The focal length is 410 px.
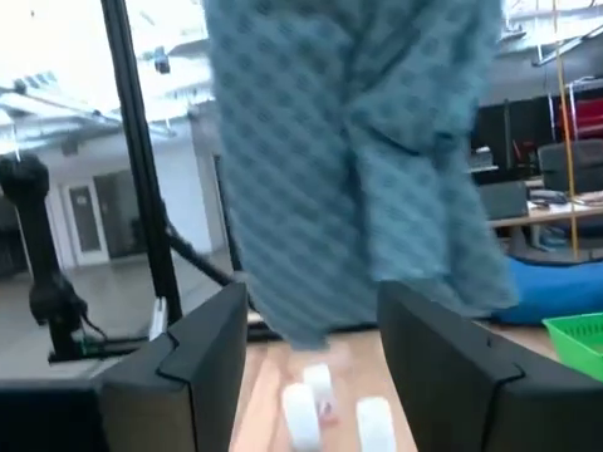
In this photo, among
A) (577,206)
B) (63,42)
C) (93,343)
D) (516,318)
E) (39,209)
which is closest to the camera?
(516,318)

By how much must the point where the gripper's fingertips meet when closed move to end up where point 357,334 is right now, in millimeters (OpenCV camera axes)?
(96, 176, 626)

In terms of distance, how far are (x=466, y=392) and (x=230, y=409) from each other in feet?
0.150

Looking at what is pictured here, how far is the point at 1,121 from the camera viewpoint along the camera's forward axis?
167.81 inches

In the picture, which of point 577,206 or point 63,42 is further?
point 63,42

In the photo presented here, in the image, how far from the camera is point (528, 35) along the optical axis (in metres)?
4.352

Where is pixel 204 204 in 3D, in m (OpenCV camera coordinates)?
(-1.190, -0.267, 4.860)

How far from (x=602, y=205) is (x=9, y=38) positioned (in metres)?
4.952

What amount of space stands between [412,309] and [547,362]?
0.026 metres

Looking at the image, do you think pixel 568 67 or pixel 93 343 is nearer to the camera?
pixel 93 343

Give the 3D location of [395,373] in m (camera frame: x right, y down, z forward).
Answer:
(0.021, 0.034, 0.094)

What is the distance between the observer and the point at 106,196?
461.2cm

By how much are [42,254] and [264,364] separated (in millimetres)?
469

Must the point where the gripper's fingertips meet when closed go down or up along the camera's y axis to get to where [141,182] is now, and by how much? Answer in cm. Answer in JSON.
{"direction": "up", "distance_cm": 10.0}

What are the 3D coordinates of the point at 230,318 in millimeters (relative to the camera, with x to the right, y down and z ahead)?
(-15, 19, 81)

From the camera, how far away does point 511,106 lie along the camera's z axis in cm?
432.8

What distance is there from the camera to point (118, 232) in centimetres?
463.5

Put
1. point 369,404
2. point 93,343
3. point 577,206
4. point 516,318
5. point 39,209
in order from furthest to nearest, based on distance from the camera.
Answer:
point 577,206, point 93,343, point 39,209, point 516,318, point 369,404

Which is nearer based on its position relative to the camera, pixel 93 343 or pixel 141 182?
pixel 141 182

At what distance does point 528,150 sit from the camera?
4.328 metres

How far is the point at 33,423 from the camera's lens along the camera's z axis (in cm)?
3.4

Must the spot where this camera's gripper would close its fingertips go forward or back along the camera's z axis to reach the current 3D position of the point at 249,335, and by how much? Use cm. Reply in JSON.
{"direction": "forward", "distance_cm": 65.1}

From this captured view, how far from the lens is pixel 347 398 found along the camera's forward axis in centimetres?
52.5

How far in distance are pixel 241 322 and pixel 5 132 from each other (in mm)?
5477

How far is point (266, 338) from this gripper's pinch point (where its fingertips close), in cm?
68.0

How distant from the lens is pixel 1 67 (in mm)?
3858

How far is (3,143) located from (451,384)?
18.097ft
